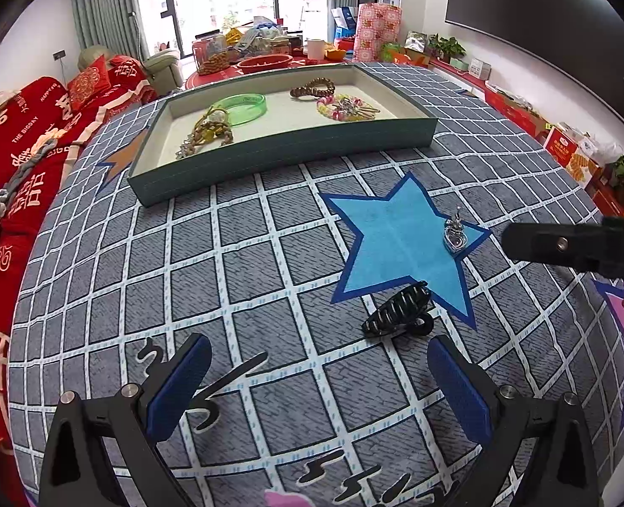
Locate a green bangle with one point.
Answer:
[244, 107]

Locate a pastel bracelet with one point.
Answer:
(347, 109)

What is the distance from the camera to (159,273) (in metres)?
0.16

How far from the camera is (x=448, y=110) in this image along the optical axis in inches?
12.00

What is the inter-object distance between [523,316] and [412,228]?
4.09 inches

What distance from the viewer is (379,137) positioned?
21.4 centimetres

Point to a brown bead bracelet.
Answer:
[313,89]

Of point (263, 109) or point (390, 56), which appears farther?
point (390, 56)

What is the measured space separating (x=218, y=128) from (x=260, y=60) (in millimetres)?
741

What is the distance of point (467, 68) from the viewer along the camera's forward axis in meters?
1.46

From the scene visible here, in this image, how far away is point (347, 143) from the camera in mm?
210

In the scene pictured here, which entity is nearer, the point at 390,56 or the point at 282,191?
the point at 282,191

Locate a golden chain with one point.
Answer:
(209, 132)

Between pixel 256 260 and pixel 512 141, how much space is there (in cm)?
38.8

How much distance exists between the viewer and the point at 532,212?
0.18m

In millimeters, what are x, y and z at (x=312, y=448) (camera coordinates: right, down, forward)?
(0, 92, 97)

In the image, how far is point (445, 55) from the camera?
1.58m

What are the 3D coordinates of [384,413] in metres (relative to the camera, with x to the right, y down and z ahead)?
(0.035, 0.078, 0.106)

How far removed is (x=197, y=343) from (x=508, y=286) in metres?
0.19

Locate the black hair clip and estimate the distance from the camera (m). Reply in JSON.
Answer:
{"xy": [399, 312], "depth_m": 0.117}

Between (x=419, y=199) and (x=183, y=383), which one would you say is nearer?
(x=183, y=383)

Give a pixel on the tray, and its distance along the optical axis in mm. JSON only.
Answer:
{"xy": [282, 159], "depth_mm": 207}

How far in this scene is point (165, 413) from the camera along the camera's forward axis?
0.206 feet
